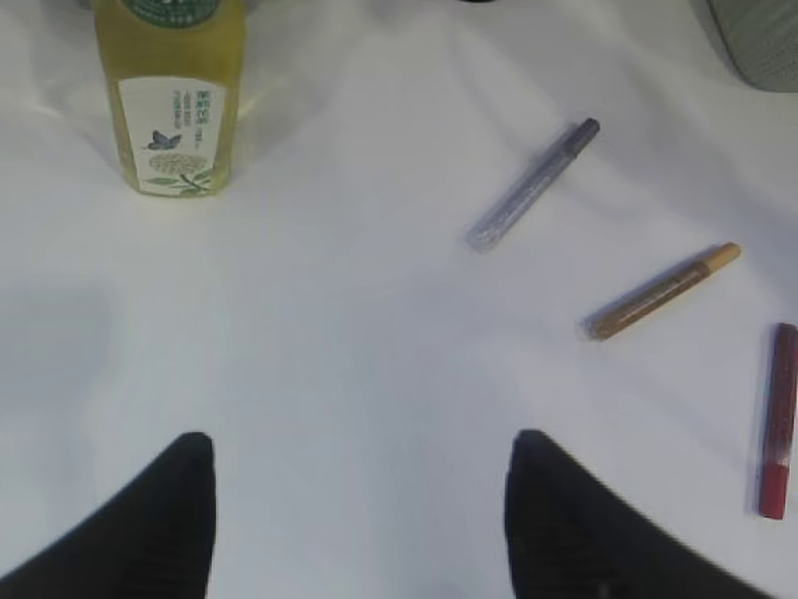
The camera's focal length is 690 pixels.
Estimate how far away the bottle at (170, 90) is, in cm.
29.1
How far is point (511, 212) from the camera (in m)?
0.44
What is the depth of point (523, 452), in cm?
11.0
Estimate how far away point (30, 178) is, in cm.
38.5
